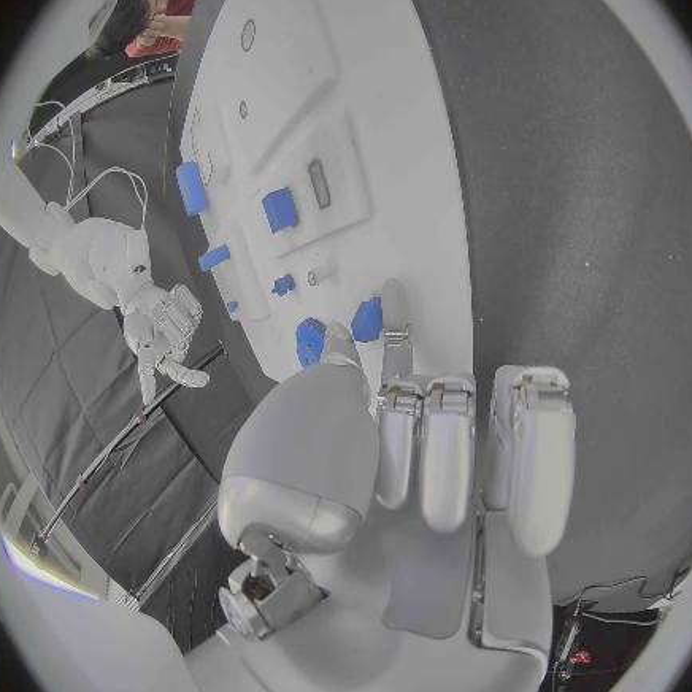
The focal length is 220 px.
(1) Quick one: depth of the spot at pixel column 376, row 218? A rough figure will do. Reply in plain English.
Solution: From the lens, the spot at pixel column 376, row 218 is about 12cm away.
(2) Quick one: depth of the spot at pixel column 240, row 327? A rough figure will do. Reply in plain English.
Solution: From the lens, the spot at pixel column 240, row 327 is about 42cm away.
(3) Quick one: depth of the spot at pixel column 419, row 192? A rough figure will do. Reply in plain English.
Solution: From the lens, the spot at pixel column 419, row 192 is about 9cm away.
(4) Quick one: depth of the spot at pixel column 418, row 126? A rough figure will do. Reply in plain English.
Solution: From the lens, the spot at pixel column 418, row 126 is about 8cm away.
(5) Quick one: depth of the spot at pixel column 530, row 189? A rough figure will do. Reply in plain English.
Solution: From the lens, the spot at pixel column 530, row 189 is about 6cm away.
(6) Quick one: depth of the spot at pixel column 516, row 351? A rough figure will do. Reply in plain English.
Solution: From the lens, the spot at pixel column 516, row 351 is about 10cm away.
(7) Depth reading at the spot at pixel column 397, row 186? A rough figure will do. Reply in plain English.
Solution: The camera is separated from the spot at pixel column 397, row 186 by 10cm.
